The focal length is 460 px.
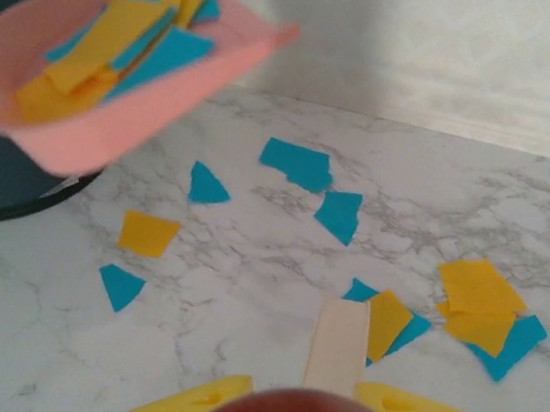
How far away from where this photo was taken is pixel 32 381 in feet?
1.23

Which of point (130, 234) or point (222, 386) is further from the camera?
point (130, 234)

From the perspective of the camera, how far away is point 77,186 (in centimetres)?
50.3

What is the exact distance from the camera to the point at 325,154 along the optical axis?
54.0cm

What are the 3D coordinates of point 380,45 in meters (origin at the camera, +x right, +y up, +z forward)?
(0.117, 0.177, 0.510)

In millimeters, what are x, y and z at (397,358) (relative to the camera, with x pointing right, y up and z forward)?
(103, -128, 379)

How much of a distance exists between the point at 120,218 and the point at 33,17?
0.838 feet

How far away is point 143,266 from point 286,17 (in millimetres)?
314

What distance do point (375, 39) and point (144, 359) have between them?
398 millimetres

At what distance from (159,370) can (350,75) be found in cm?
38.5

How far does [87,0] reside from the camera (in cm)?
26.5

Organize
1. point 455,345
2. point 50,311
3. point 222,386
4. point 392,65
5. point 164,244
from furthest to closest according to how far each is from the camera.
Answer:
1. point 392,65
2. point 164,244
3. point 50,311
4. point 455,345
5. point 222,386

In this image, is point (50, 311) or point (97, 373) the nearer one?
point (97, 373)

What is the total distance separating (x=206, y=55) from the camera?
0.21 meters

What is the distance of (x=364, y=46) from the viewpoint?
1.700ft

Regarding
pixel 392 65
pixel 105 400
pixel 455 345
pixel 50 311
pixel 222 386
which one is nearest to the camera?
pixel 222 386

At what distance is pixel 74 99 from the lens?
23.7cm

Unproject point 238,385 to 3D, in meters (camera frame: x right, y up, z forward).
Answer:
(-0.007, -0.034, 0.086)

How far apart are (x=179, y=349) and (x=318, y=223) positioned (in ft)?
0.60

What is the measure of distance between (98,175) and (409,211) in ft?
1.12

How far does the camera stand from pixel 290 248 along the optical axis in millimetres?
454

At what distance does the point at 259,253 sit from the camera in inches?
17.77

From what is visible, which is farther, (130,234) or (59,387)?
(130,234)
